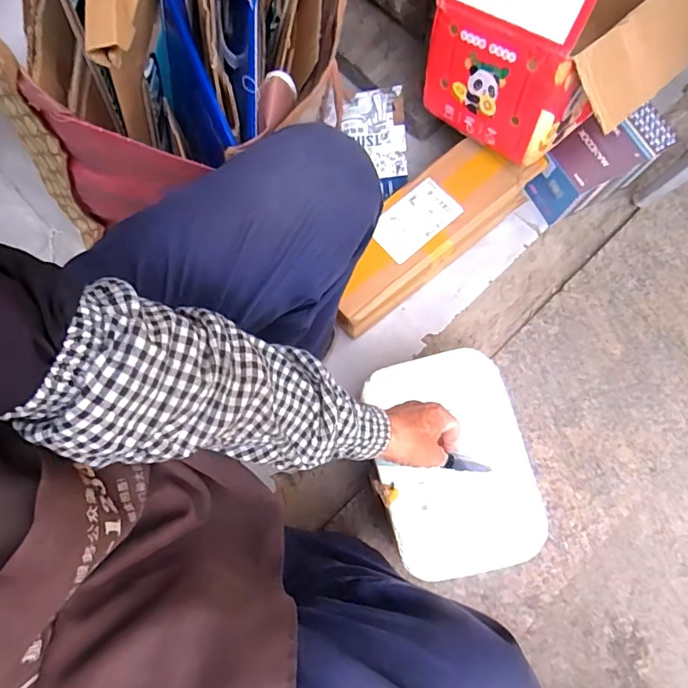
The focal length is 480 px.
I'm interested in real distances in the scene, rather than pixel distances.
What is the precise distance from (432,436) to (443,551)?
0.209 metres

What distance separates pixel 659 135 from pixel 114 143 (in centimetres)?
70.9

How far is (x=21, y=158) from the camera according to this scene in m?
0.923

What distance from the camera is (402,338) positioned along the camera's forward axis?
2.518 feet

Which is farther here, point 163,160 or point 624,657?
point 624,657

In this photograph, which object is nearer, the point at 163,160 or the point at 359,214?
the point at 359,214

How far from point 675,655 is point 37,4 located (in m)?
1.013

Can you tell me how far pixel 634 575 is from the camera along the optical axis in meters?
0.664

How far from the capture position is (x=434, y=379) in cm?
64.7

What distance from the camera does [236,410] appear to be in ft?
1.073

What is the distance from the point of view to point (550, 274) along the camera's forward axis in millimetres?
780

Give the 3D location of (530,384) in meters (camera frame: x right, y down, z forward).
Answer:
(0.289, 0.062, 0.740)

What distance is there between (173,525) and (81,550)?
0.089 meters

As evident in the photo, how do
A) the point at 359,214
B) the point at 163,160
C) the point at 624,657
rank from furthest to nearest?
1. the point at 624,657
2. the point at 163,160
3. the point at 359,214

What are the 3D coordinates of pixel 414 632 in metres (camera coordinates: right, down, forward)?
(0.048, 0.198, 0.328)

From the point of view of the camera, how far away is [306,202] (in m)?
0.362

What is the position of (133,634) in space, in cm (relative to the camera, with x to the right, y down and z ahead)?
(-14.1, 19.5, 32.1)

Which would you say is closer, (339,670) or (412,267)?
(339,670)

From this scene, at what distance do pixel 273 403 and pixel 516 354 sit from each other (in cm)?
51.4

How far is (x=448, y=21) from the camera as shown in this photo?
587mm

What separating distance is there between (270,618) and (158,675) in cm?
7.7

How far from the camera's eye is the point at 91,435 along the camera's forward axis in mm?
263

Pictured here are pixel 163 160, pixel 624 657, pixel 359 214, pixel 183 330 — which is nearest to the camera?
pixel 183 330
